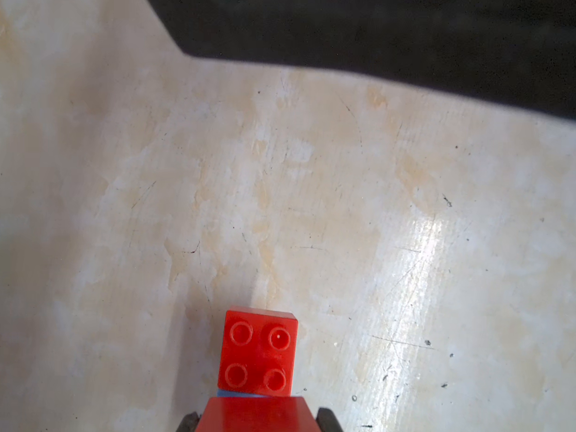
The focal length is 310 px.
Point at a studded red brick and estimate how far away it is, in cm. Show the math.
Location: (258, 351)
Opposite edges: (222, 347), (294, 355)
Size in pixels = √((294 − 222)² + (355 − 347)²) = 72 px
Actual size ≈ 3.1 cm
Distance = focal length × actual size / size in pixels = 310 × 3.1 / 72 = 13.3 cm
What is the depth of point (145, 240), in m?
0.20
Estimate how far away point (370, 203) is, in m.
0.19
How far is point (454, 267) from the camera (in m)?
0.19
